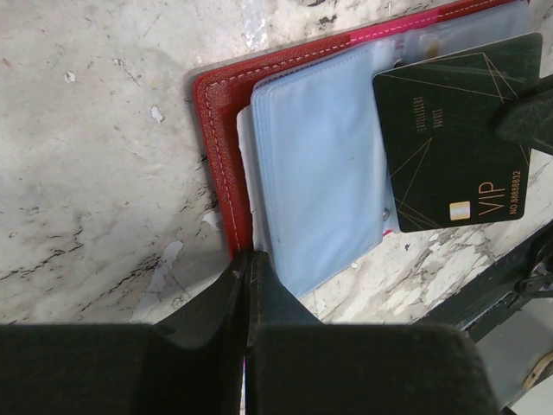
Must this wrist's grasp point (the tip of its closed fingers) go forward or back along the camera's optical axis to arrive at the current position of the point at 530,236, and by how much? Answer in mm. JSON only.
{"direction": "forward", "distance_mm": 184}

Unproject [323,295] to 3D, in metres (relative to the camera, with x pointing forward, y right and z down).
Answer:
(0.199, 0.025, 0.047)

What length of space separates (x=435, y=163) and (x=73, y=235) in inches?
5.40

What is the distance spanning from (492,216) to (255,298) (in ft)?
0.415

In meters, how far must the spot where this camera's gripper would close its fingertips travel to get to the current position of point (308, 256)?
0.024

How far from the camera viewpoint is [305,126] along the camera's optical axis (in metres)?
0.126

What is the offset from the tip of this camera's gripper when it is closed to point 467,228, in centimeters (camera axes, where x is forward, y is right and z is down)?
(10.7, 14.0, -0.6)

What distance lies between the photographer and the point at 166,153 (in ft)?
0.375

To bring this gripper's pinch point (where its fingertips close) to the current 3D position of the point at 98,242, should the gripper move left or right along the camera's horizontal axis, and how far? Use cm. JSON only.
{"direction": "left", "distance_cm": 4.5}

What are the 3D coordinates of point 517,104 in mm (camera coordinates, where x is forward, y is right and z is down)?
(135, 86, -37)

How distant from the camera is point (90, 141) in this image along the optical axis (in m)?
0.101

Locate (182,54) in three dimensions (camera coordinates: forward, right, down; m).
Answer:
(0.103, -0.026, -0.042)

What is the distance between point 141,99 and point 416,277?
209mm

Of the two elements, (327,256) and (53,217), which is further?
(327,256)

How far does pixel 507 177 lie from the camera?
0.508 feet

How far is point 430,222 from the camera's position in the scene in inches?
6.82

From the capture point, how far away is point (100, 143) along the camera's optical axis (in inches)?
4.03

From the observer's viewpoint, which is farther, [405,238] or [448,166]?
[405,238]

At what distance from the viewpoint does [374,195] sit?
16.2 cm

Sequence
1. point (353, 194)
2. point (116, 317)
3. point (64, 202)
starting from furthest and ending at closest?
point (353, 194), point (116, 317), point (64, 202)

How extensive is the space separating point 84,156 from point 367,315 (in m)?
0.193

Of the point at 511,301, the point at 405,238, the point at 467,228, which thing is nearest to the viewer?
the point at 405,238

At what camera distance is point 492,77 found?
13.6cm

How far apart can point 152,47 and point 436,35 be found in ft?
0.350

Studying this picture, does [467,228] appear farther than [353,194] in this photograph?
Yes

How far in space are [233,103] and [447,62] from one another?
3.11 inches

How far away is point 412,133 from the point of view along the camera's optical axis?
15.0 cm
